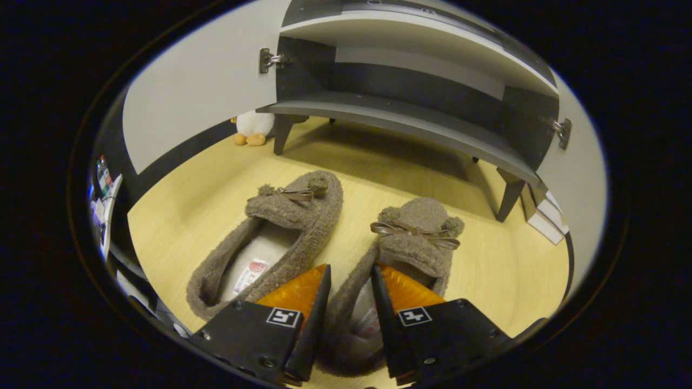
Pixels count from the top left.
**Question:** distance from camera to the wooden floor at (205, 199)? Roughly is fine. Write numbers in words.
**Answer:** twenty-three centimetres

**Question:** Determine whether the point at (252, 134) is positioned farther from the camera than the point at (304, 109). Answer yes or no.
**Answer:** yes

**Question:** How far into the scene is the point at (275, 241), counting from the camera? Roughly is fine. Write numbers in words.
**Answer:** fifteen centimetres

